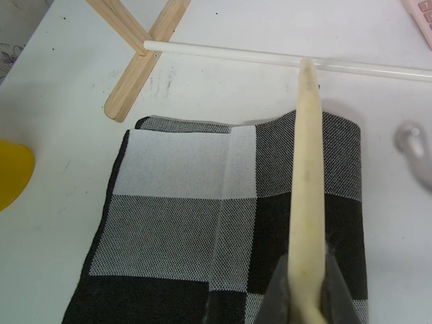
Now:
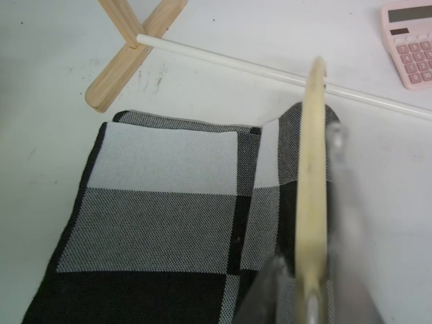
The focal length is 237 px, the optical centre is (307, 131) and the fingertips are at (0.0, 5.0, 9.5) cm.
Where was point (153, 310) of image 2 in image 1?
[172, 316]
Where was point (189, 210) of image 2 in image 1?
[203, 216]
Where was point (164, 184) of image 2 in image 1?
[180, 189]
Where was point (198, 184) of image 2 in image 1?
[211, 189]
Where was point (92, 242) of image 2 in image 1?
[118, 248]
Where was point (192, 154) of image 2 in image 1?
[206, 157]
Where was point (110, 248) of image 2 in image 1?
[133, 254]
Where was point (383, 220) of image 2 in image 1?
[413, 211]
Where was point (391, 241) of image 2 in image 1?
[428, 237]
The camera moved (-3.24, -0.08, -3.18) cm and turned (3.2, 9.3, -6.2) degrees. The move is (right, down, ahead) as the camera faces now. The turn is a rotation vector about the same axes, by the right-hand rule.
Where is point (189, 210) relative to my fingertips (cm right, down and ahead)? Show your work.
In image 1: (203, 216)
Lens distortion: small
Without the rotation = (203, 216) rotated by (-3.2, -9.3, 6.2) degrees = (139, 225)
Parallax in x = 139 - 189 = -50 px
Pixels from centre = 139 - 307 = -168 px
Depth = (focal length * move right - pixels from centre * move ahead) / parallax = (237 * (-3.24) - (-168) * (-3.18)) / (-50) = (-767.88 - 534.24) / (-50) = -1302.12 / (-50) = 26.0 cm
Right of the camera ≈ -13.0 cm
Down from the camera ≈ 8.1 cm
From the fingertips = (right, down, depth) - fingertips = (-13.0, 8.1, 26.0) - (0.0, 5.0, 9.5) = (-13.0, 3.1, 16.5) cm
Between the fingers? no
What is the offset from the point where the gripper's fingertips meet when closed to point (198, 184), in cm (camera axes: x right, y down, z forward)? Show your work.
In image 1: (211, 189)
Lens distortion: small
Without the rotation = (211, 189) rotated by (-3.2, -9.3, 6.2) degrees = (153, 195)
Parallax in x = 153 - 198 = -45 px
Pixels from centre = 153 - 307 = -154 px
Depth = (focal length * move right - pixels from centre * move ahead) / parallax = (237 * (-3.24) - (-154) * (-3.18)) / (-45) = (-767.88 - 489.72) / (-45) = -1257.6 / (-45) = 27.9 cm
Right of the camera ≈ -12.9 cm
Down from the camera ≈ 5.8 cm
From the fingertips = (right, down, depth) - fingertips = (-12.9, 5.8, 27.9) - (0.0, 5.0, 9.5) = (-12.9, 0.8, 18.4) cm
Between the fingers? no
